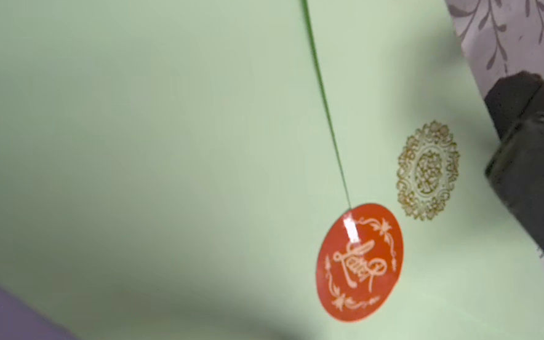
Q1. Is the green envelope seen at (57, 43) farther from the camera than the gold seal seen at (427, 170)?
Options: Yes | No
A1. No

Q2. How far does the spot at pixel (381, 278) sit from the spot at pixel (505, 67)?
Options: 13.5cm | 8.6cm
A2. 8.6cm

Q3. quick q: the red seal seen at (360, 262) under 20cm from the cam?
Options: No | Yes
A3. Yes

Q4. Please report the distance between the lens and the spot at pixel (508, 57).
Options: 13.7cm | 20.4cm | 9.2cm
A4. 13.7cm

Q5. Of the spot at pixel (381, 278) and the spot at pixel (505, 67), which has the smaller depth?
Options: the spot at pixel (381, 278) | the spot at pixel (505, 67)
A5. the spot at pixel (381, 278)

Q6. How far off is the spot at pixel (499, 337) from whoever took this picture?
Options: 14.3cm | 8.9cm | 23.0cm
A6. 14.3cm

